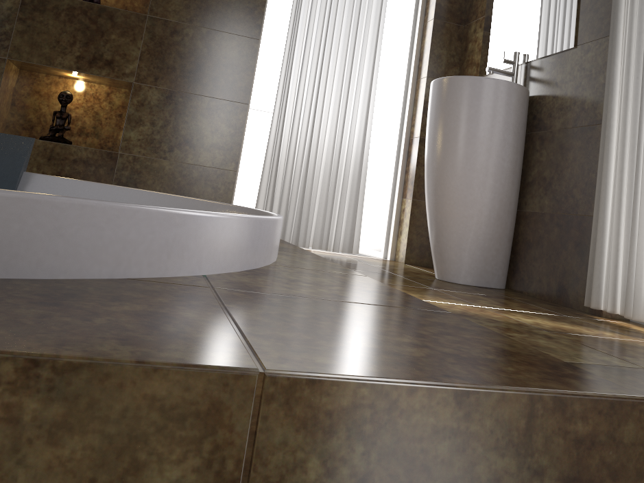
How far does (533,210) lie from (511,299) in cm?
48

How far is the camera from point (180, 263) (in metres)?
0.81

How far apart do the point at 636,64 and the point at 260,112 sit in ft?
13.1

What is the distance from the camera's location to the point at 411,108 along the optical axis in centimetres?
347

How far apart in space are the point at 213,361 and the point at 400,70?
11.1ft

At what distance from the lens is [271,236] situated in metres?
1.09

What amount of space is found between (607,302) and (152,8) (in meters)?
2.42

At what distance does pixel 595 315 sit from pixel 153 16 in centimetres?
240

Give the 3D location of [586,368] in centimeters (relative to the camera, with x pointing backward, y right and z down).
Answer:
(-128, 53, 25)

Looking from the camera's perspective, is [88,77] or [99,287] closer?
[99,287]

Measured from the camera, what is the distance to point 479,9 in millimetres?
3202

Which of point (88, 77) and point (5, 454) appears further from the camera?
point (88, 77)

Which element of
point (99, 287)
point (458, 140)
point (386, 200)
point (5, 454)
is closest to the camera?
point (5, 454)

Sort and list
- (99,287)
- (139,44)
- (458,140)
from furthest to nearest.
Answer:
(139,44) → (458,140) → (99,287)

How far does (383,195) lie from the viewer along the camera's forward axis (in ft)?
12.0

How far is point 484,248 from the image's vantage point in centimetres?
263

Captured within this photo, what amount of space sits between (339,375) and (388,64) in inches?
138

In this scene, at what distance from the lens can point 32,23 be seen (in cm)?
272

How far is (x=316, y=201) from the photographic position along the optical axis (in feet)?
10.5

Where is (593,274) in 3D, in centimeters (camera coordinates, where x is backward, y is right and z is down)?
(-219, 97, 11)

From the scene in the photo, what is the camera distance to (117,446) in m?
0.42

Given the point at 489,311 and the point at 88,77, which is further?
the point at 88,77

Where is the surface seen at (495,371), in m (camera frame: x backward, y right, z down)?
(-0.55, 0.15, 0.11)
